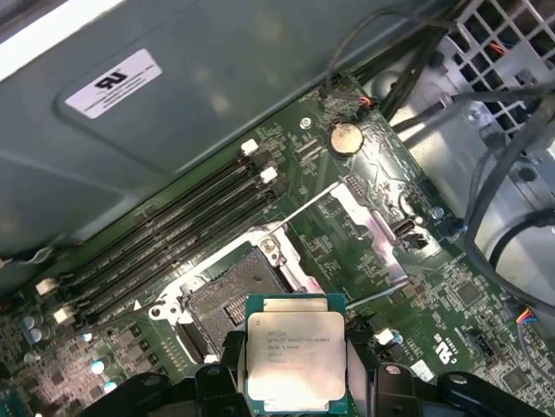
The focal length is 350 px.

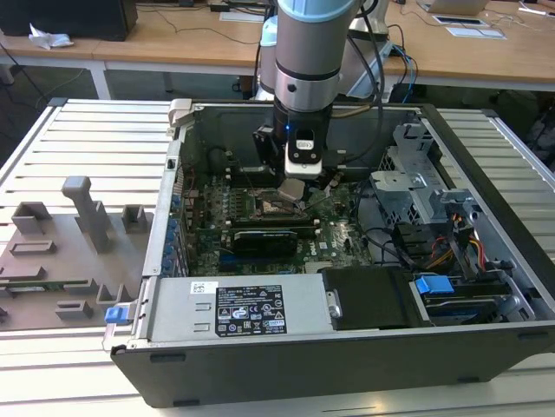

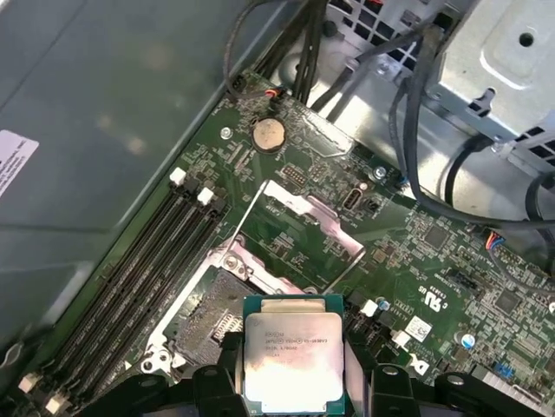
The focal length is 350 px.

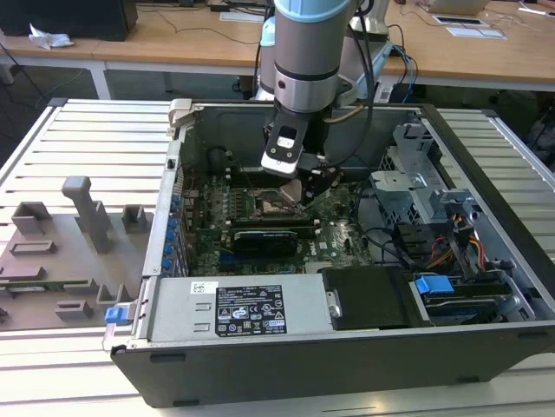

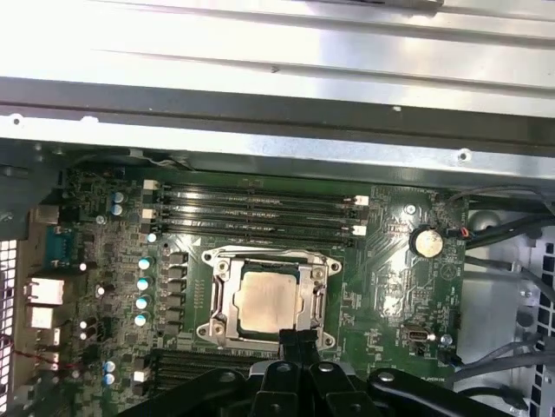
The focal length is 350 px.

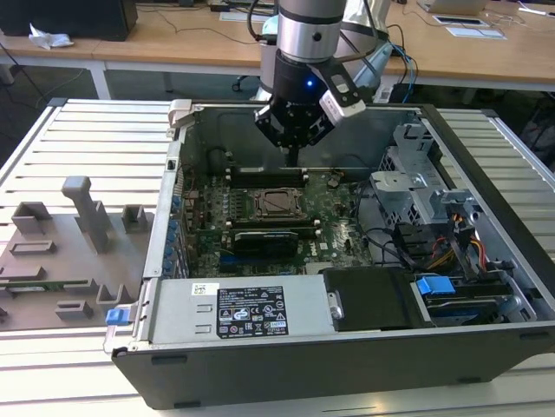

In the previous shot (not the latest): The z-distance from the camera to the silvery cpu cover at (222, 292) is 10 in.
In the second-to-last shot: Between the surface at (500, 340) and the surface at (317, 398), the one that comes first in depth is the surface at (317, 398).
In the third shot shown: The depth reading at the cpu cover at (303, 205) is 9 in.
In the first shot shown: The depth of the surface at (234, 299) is 8 in.
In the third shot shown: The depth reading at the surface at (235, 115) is 9 in.
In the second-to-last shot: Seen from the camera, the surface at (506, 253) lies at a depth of 11 in.
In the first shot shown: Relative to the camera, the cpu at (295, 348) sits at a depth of 6 in.
